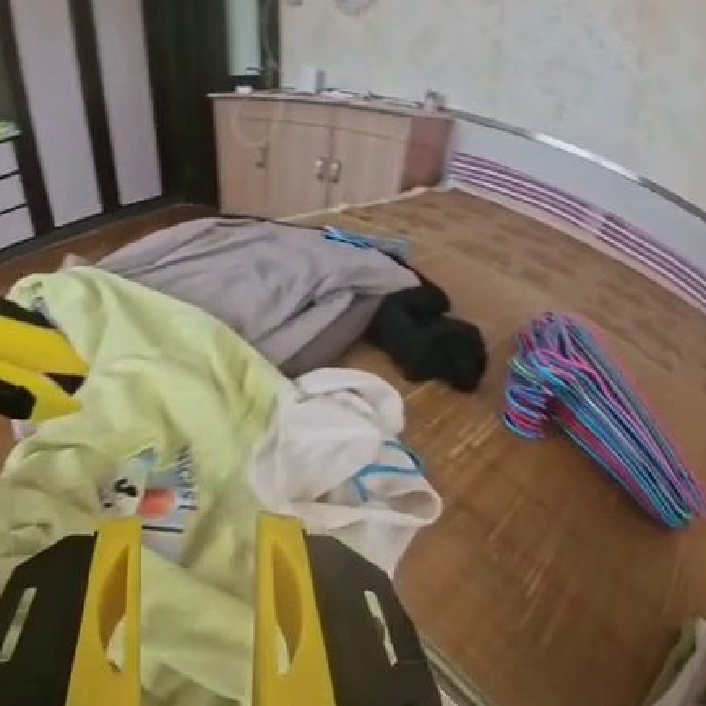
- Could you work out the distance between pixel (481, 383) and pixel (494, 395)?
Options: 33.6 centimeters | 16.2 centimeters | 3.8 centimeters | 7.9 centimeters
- 3.8 centimeters
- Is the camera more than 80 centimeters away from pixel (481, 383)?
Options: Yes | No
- Yes
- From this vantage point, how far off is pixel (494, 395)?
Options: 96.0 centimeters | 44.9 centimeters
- 96.0 centimeters
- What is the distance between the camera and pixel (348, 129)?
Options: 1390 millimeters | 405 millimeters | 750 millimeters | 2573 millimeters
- 2573 millimeters
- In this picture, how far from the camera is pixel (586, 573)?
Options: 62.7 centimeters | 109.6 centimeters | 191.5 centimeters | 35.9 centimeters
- 62.7 centimeters
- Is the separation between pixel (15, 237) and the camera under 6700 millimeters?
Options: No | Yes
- Yes
